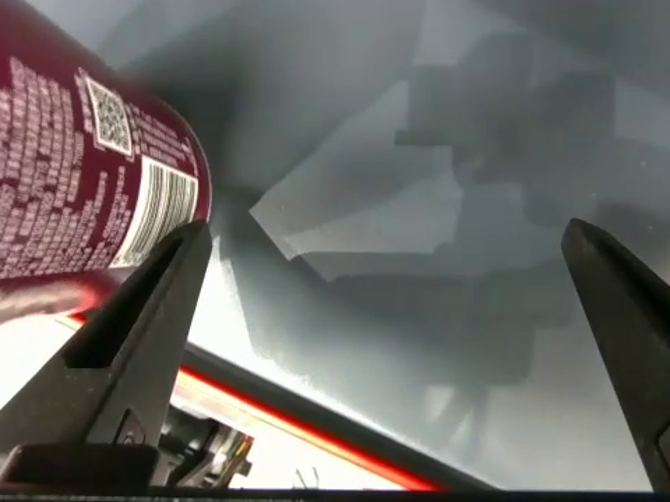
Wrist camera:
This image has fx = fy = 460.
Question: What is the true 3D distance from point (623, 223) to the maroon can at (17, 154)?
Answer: 157 mm.

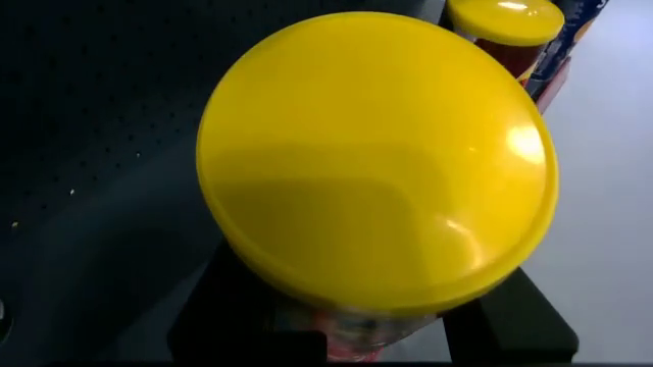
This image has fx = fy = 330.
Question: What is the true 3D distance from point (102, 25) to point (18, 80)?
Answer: 78 mm.

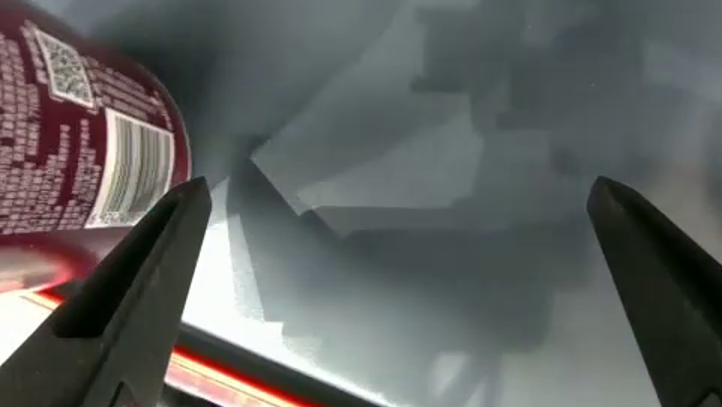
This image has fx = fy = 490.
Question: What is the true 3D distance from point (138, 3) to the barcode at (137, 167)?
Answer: 66 mm.

